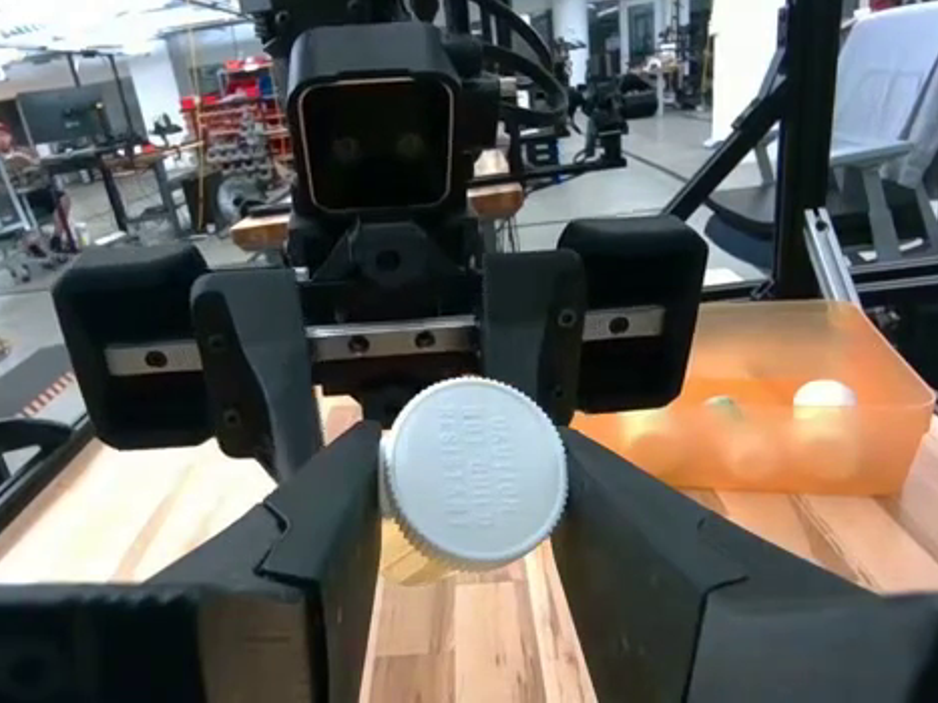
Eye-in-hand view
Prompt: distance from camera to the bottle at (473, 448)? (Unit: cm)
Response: The depth is 9.4cm.

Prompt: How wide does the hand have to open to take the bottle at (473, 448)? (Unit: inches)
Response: Something like 1.0in.

